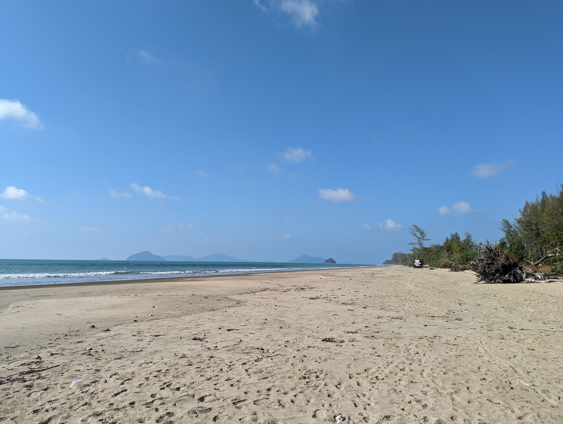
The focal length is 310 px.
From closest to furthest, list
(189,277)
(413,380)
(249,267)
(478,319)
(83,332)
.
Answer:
1. (413,380)
2. (83,332)
3. (478,319)
4. (189,277)
5. (249,267)

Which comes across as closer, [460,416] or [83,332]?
[460,416]

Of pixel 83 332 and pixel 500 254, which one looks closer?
pixel 83 332

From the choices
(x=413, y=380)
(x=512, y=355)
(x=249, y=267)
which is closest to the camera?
(x=413, y=380)

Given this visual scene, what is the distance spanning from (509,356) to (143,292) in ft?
56.0

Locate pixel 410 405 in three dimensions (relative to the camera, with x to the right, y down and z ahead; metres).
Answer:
(1.63, 2.44, 3.89)

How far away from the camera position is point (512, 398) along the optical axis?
4129mm

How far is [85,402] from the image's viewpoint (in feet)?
12.9

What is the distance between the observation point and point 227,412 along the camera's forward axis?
371cm

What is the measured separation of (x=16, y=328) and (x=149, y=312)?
336 cm

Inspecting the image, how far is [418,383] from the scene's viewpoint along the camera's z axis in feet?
14.9

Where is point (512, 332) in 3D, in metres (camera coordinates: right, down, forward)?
(5.58, 2.90, 7.47)

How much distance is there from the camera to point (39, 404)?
387cm

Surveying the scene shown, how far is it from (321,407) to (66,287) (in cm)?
2377

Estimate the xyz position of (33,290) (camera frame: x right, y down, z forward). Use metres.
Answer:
(-15.58, 4.94, 19.50)

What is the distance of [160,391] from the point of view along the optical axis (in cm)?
421

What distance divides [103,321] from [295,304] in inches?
253

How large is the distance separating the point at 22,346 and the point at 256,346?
483 cm

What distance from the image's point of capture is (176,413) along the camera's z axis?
366 centimetres

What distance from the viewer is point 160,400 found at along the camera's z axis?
3980mm

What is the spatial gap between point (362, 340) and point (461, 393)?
2.64 meters

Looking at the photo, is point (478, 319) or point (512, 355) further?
point (478, 319)

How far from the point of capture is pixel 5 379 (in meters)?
4.63
